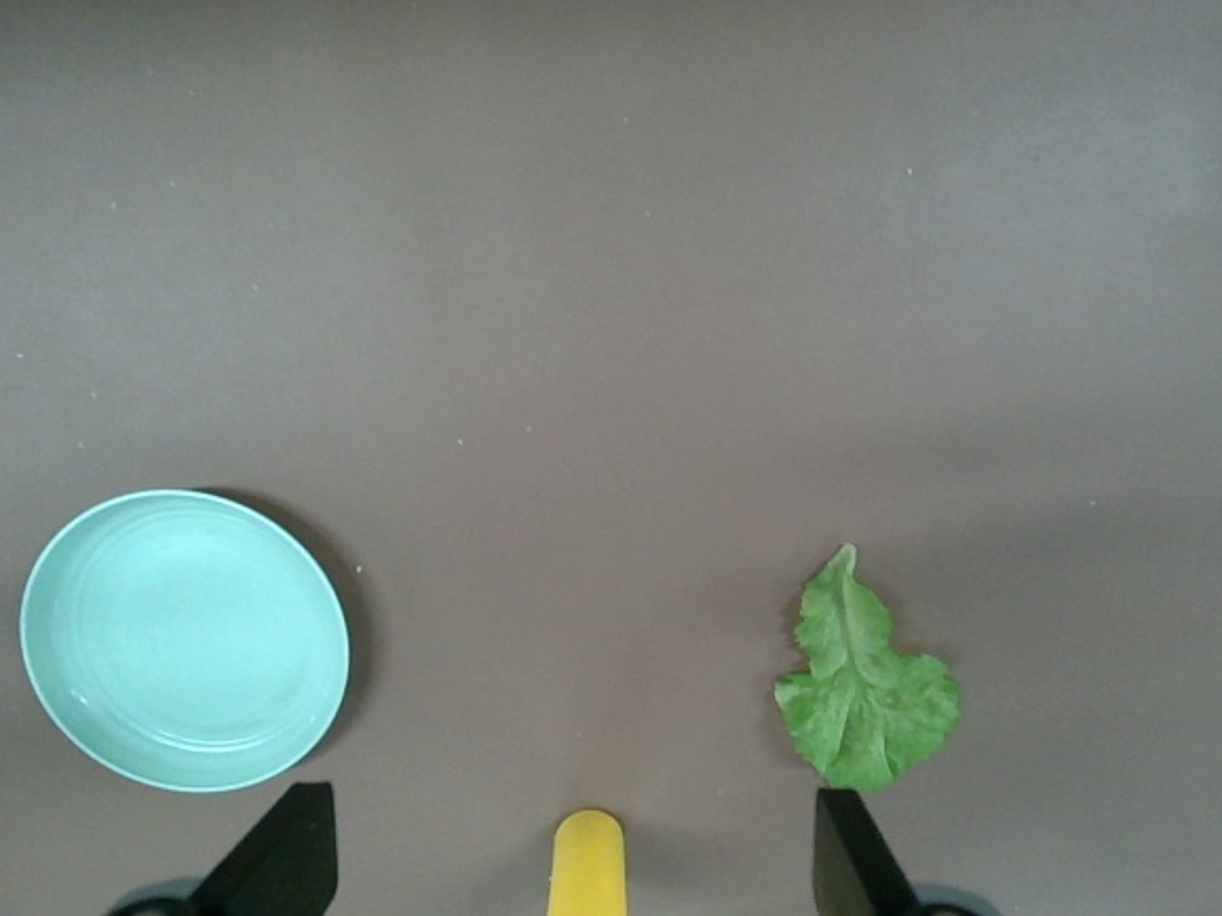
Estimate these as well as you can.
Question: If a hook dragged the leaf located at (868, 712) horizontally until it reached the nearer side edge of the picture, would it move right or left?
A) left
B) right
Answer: B) right

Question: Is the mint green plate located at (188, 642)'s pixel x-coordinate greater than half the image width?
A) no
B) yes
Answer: A) no

